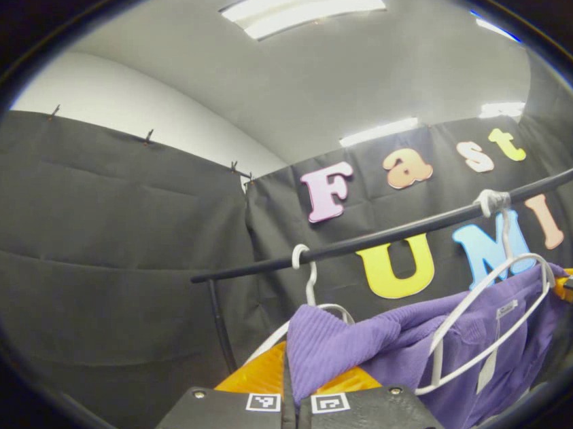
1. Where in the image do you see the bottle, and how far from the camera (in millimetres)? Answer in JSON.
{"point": null, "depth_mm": null}
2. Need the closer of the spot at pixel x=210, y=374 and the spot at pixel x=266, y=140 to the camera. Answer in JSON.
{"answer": "spot at pixel x=210, y=374"}
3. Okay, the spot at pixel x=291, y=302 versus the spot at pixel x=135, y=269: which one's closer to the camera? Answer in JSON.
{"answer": "spot at pixel x=135, y=269"}
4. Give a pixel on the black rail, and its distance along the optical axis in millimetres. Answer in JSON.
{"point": [400, 232], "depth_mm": 210}
